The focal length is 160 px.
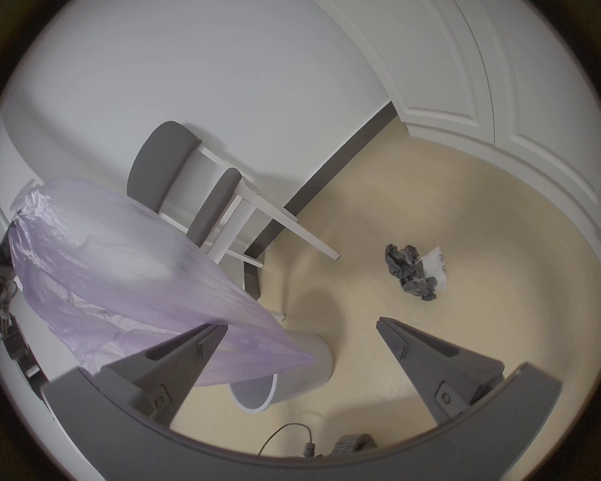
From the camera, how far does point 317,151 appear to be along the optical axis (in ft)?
2.374

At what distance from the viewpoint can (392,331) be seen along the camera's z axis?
0.075 m

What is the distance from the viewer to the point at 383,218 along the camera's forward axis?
51.5cm

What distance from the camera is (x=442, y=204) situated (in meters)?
0.382

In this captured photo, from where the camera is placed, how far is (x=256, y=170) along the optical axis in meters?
0.706

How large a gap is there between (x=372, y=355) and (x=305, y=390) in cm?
19.5

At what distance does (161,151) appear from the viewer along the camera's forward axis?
1.496ft

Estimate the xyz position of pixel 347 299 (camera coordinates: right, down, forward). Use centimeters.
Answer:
(14.7, 18.5, 48.4)

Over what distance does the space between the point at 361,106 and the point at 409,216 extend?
60.7 centimetres

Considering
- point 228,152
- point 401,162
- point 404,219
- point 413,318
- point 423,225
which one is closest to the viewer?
point 413,318

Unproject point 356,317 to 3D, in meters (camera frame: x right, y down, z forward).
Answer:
(0.164, 0.225, 0.438)

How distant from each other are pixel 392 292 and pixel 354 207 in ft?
1.206

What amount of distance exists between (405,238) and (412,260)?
204 millimetres

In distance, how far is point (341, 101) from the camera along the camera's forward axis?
0.592 m

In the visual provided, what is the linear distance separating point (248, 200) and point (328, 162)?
569 millimetres

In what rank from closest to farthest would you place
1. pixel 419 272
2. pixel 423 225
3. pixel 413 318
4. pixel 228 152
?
pixel 419 272 < pixel 413 318 < pixel 423 225 < pixel 228 152

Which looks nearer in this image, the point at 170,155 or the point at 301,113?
the point at 170,155

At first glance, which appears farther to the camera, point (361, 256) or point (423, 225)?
point (361, 256)

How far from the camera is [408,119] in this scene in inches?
18.29

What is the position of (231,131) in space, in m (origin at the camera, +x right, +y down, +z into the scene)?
(-0.290, -0.460, 0.569)

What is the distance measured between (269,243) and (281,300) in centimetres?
39.0

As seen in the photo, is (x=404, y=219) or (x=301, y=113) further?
(x=301, y=113)

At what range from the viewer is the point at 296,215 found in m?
0.897
